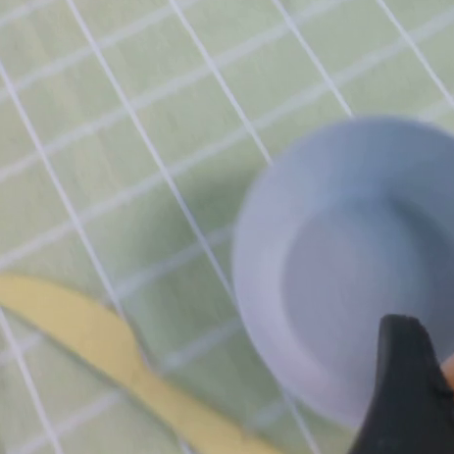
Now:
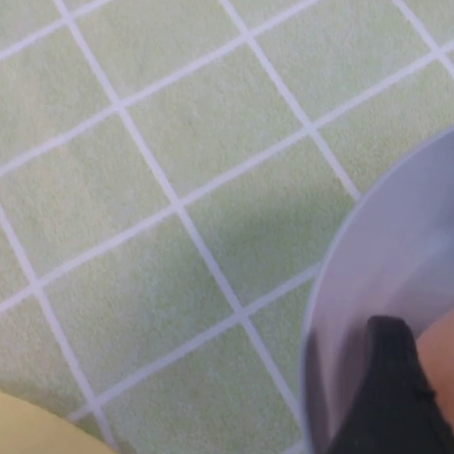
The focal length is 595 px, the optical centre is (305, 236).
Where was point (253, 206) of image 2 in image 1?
[212, 176]
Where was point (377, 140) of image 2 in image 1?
[291, 137]
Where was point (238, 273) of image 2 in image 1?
[202, 217]
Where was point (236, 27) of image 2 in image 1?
[205, 59]
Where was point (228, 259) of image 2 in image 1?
[196, 208]
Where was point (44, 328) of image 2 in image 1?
[82, 247]
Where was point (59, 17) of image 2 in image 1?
[87, 46]
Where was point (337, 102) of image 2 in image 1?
[268, 112]
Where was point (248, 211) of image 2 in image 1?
[209, 179]
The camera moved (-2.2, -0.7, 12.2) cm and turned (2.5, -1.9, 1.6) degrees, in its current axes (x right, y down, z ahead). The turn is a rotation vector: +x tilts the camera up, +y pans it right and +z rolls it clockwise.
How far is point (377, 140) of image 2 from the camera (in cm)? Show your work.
In image 1: (291, 137)
Lens distortion: small
Corrected for the turn = (291, 137) rotated by (-2.5, 1.9, -1.6) degrees = (308, 164)
Parallax in x = 308 − 377 = -69 px
Pixels from centre = 308 − 305 = 3 px
Depth = (focal length × move right − pixels from centre × move ahead) / parallax = (595 × (-2.2) − 3 × 12.2) / (-69) = (-1309 − 36.6) / (-69) = -1345.6 / (-69) = 19.5 cm
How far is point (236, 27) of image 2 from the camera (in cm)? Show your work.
In image 1: (205, 59)
Lens distortion: small
Corrected for the turn = (205, 59) rotated by (-2.5, 1.9, -1.6) degrees = (222, 90)
Parallax in y = 90 − 27 = 63 px
Pixels from centre = 90 − 236 = -146 px
Depth = (focal length × move down − pixels from centre × move ahead) / parallax = (595 × (-0.7) − (-146) × 12.2) / 63 = (-416.5 − (-1781.2)) / 63 = 1364.7 / 63 = 21.7 cm
